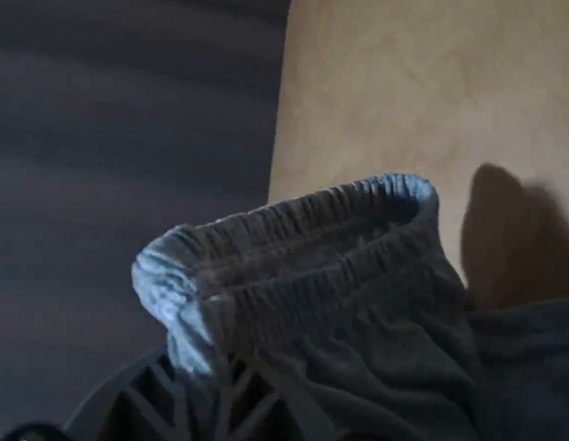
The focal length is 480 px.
<question>Would you say point (500, 302) sits under 31 cm away from the camera?
A. Yes B. No</question>
<answer>A</answer>
<question>What distance is point (159, 36) from the camera at?
A. 89.3 cm B. 327.0 cm C. 170.8 cm D. 46.6 cm</question>
<answer>A</answer>
<question>Is point (435, 46) nearer the camera than point (488, 133) is?
A. Yes B. No</question>
<answer>B</answer>
<question>Next, the distance between point (500, 302) and point (159, 36).
A. 46.1 cm B. 86.9 cm</question>
<answer>B</answer>
